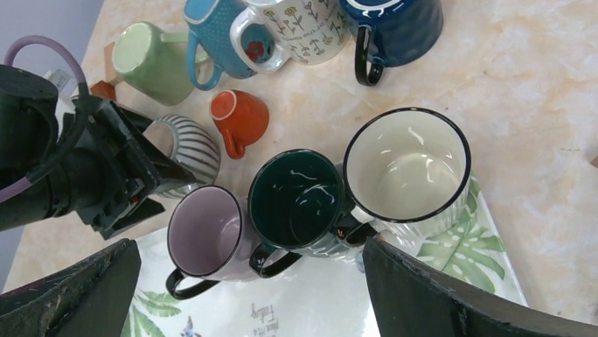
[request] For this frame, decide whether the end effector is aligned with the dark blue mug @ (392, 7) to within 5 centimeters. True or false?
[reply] False
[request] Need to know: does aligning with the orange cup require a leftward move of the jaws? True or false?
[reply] True
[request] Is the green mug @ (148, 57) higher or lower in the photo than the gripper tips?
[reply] Higher
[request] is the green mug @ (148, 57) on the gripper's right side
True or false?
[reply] False
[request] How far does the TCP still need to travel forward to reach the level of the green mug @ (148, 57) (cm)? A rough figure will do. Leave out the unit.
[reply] 35
